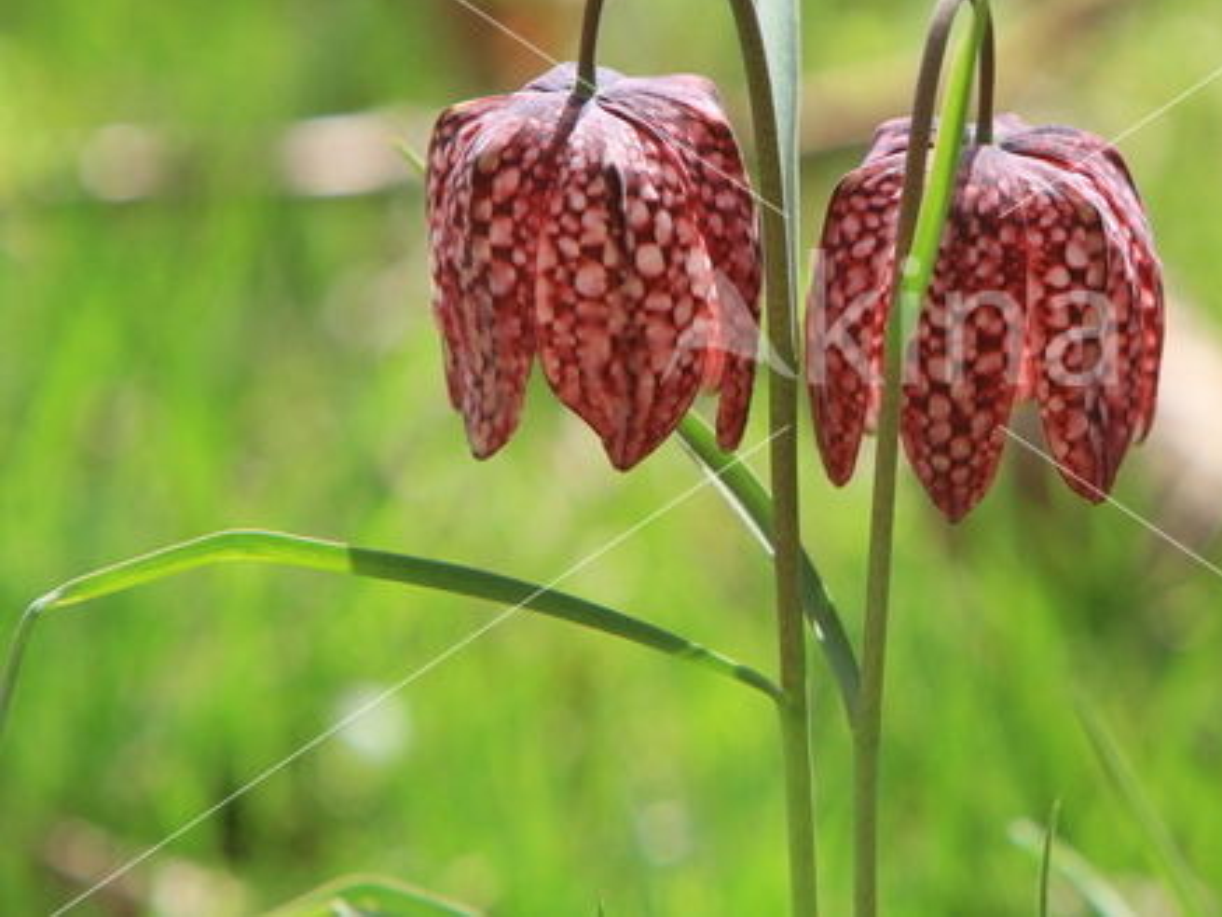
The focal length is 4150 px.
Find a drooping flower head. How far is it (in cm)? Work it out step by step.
Pixel: (594, 258)
Endpoints: (552, 71), (638, 459)
Size in pixels = sqrt((638 - 552)^2 + (459 - 71)^2) = 397 px
Physical size ≈ 4.2 cm
Distance from the camera = focal length * physical size / size in pixels = 4150 * 4.2 / 397 = 43.9 cm
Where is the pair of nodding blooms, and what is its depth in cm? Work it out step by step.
Pixel: (680, 283)
Endpoints: (429, 233), (1161, 334)
Size in pixels = sqrt((1161 - 429)^2 + (334 - 233)^2) = 739 px
Physical size ≈ 7.8 cm
Distance from the camera = focal length * physical size / size in pixels = 4150 * 7.8 / 739 = 43.8 cm
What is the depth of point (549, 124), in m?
0.438
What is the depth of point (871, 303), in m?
0.438
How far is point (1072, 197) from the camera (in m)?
0.443
